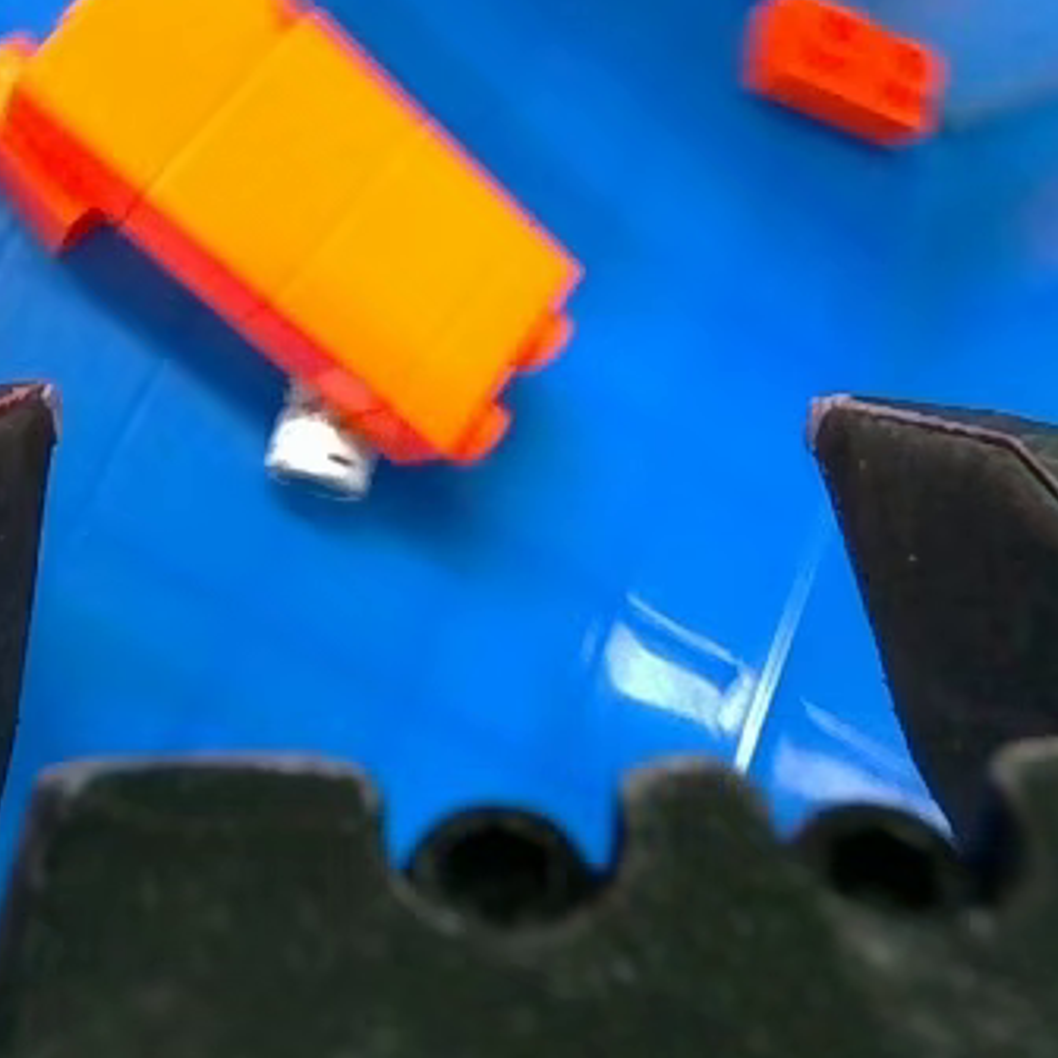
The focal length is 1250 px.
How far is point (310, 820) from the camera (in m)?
0.05
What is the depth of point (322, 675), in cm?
15.9
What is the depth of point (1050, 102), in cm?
19.4
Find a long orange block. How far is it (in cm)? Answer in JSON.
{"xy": [193, 111], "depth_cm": 13.6}
